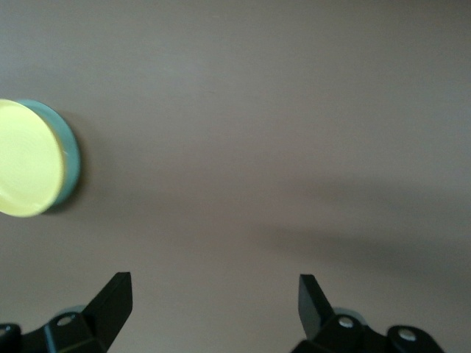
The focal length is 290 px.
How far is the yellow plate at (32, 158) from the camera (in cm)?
46.6
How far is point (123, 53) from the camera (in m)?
0.43
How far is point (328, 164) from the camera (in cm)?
39.7
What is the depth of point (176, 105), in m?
0.42
